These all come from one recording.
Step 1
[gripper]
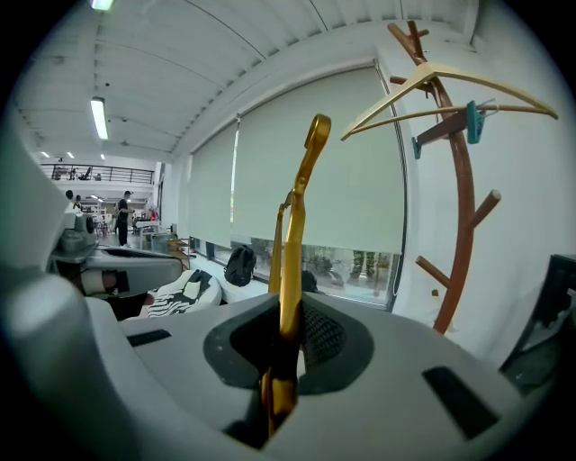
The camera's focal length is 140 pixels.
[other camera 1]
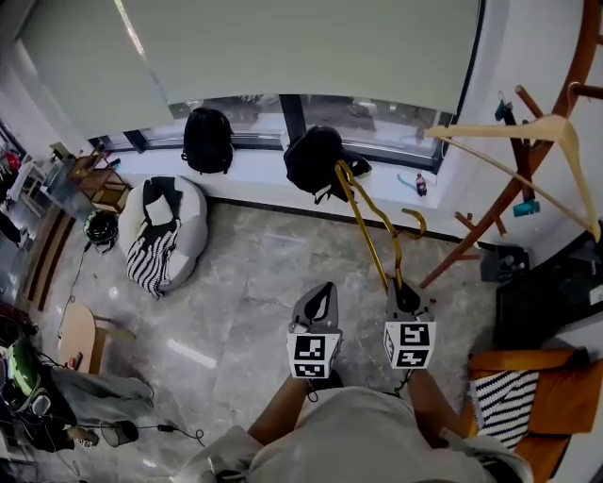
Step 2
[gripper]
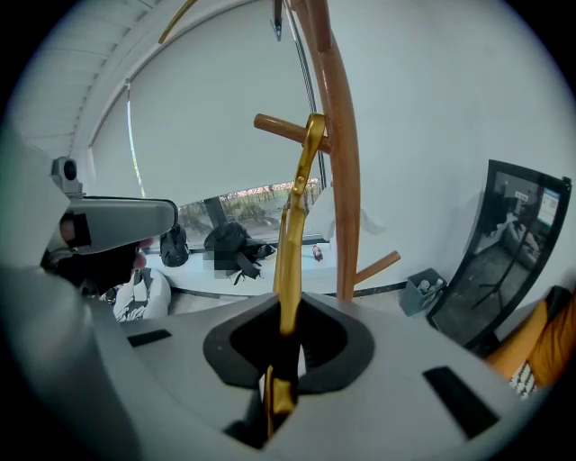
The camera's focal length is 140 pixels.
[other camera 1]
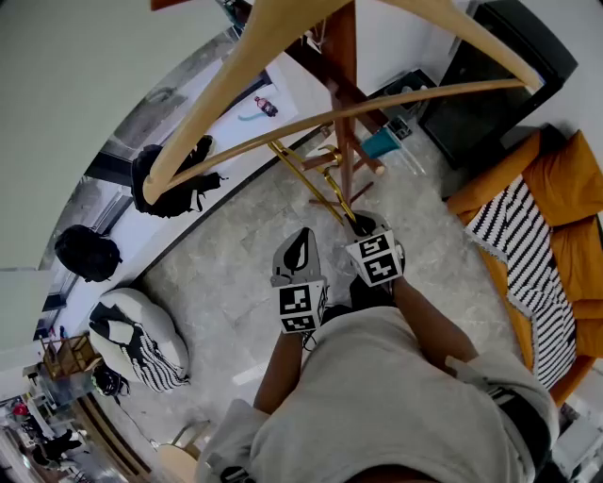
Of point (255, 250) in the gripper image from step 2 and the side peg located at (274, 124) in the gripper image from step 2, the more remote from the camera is point (255, 250) in the gripper image from step 2.
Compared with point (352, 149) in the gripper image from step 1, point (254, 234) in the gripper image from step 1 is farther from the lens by 0.57 metres.
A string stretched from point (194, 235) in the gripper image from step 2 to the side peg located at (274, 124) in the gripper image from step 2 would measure 1.61 metres.
